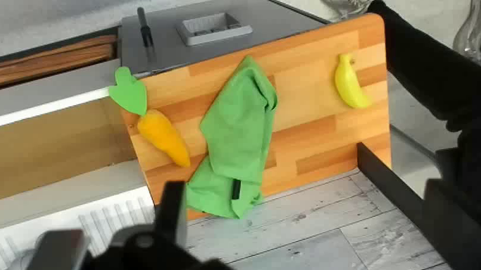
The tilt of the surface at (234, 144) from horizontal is 14 degrees.
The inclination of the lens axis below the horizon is 64 degrees.
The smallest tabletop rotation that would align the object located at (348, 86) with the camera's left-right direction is 59 degrees.
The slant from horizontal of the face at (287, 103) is 0 degrees.
